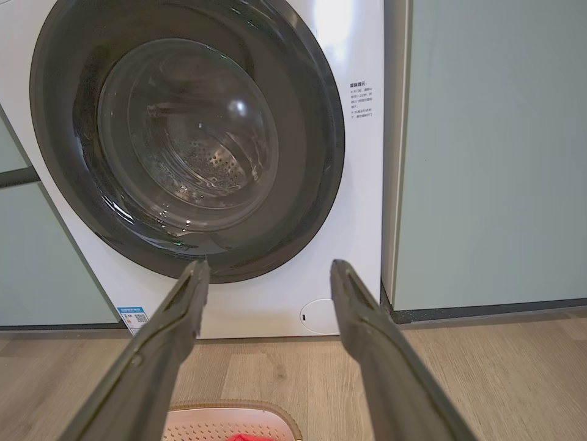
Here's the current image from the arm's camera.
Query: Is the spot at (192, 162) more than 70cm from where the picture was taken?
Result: Nope
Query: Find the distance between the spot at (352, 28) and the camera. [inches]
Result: The depth is 15.9in.
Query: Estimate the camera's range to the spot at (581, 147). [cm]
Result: 50.2cm.
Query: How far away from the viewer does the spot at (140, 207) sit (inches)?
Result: Around 21.3in.
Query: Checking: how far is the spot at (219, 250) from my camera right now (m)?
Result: Maybe 0.552m.
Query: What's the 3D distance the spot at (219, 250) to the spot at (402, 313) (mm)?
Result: The distance is about 421mm.
